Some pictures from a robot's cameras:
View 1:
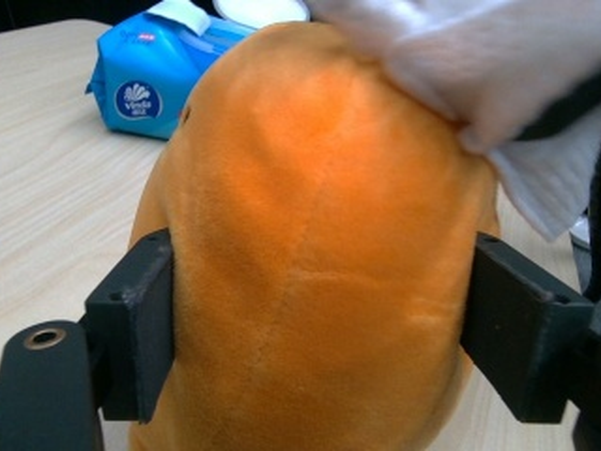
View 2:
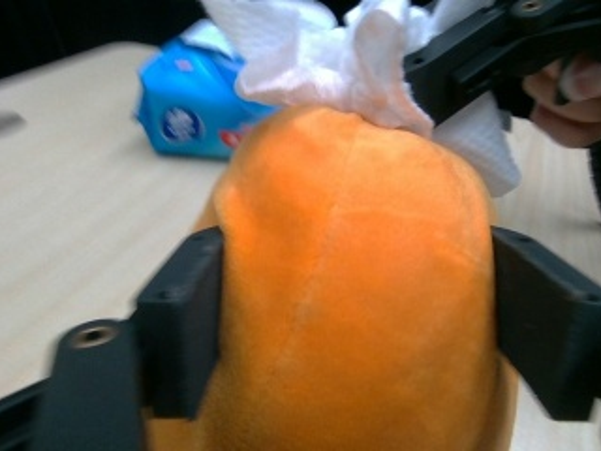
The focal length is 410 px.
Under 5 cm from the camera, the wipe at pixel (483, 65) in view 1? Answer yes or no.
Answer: no
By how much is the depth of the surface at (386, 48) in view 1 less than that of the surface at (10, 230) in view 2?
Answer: 18.8 cm
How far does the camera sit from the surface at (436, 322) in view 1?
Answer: 7.7 cm
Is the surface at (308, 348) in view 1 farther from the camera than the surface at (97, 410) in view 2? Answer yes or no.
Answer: yes
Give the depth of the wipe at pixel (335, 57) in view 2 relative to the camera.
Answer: 11.6 cm
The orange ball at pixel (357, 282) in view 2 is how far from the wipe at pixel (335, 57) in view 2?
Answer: 7.3 cm
